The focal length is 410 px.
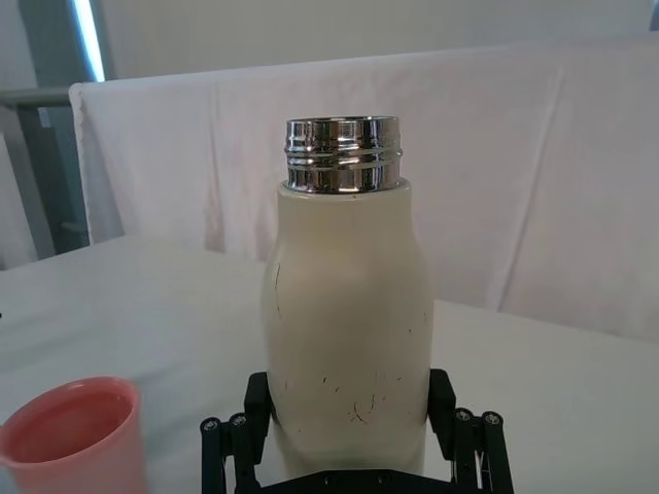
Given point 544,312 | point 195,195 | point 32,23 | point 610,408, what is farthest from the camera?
point 32,23

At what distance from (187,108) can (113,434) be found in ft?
2.257

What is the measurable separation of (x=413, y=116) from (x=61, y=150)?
1077 millimetres

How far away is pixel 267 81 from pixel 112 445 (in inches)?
23.32

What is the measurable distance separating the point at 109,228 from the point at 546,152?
0.950 metres

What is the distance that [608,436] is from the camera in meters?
0.307

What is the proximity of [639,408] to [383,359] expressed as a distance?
32.9 centimetres

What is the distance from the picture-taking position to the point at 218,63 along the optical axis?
0.958 meters

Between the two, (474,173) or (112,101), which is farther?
(112,101)

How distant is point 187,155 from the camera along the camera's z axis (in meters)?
0.804

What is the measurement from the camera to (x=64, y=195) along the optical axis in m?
1.210

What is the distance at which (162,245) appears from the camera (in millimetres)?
823

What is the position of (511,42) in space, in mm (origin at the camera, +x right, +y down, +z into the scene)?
(295, -349, 665)

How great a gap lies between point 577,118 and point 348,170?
450mm

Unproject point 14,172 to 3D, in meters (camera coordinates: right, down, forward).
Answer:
(-0.893, -0.228, 1.130)

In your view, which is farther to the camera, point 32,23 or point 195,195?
point 32,23

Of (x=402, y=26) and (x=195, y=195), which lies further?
(x=195, y=195)

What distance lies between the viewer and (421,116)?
54.5 centimetres

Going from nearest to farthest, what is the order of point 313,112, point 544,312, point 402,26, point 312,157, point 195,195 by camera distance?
1. point 312,157
2. point 544,312
3. point 313,112
4. point 402,26
5. point 195,195

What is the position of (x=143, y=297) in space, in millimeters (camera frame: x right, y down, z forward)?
(-269, 63, 576)

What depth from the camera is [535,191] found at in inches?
19.56

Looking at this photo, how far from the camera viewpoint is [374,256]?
123mm

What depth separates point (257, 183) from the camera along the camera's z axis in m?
0.732
